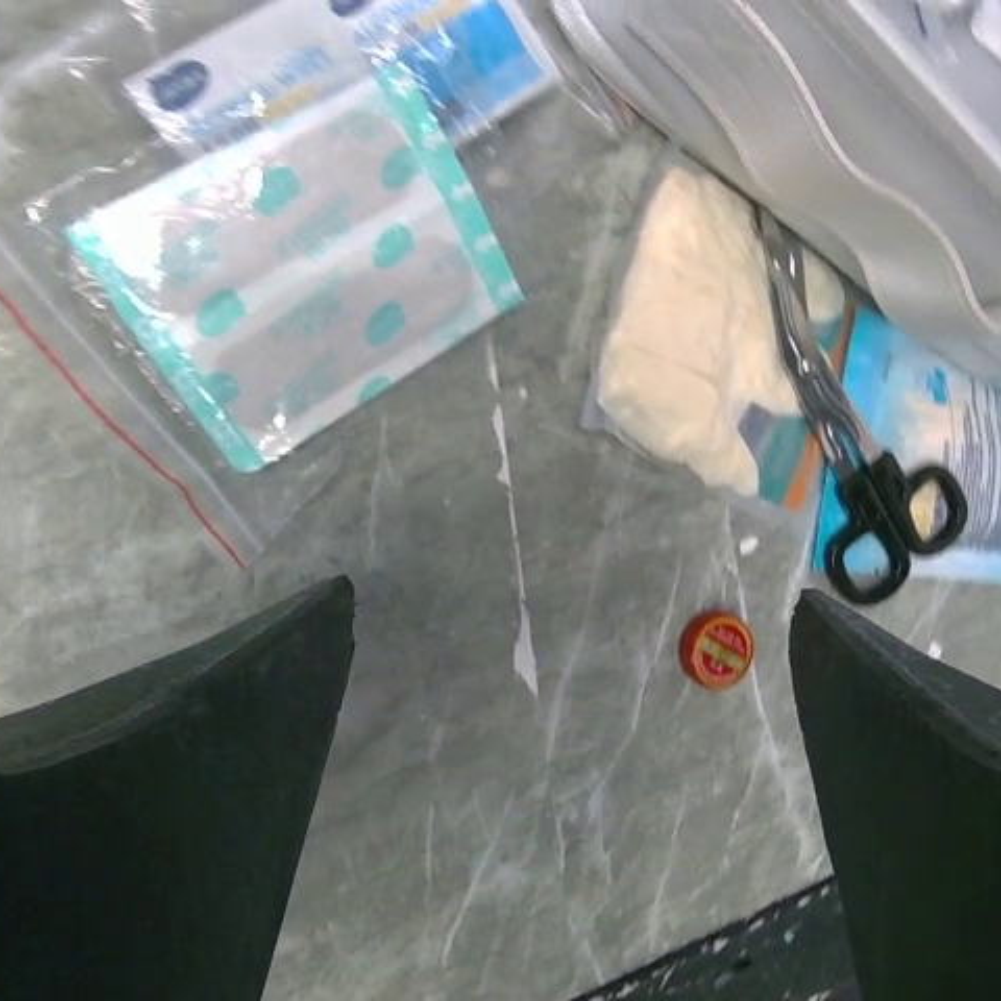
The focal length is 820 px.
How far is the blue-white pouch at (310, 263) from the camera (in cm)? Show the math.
Actual size ≈ 8.8 cm
Edge pixels: (148, 356), (465, 176)
Size in the image = sqrt((465 - 148)^2 + (356 - 176)^2) = 365 px
Distance from the camera = focal length * actual size / size in the image = 820 * 8.8 / 365 = 19.8 cm
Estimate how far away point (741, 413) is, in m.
0.27
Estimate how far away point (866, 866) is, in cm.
10.6
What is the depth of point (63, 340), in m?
0.19
